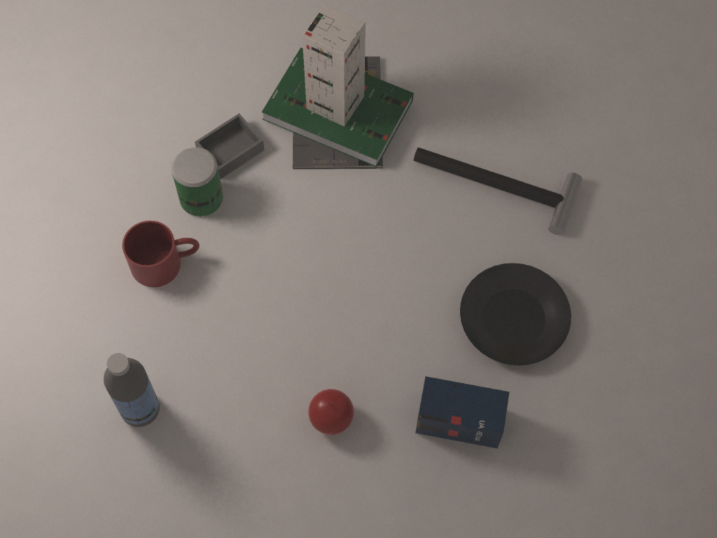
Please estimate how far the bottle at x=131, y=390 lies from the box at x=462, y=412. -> My estimate is 1.6 ft.
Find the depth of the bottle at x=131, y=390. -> I'd estimate 5.6 ft.
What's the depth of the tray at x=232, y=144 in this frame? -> Depth: 6.8 ft.
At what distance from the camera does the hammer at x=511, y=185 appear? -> Its depth is about 6.6 ft.
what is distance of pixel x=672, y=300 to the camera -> Depth: 6.4 ft.
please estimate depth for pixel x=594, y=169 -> 6.7 ft from the camera.
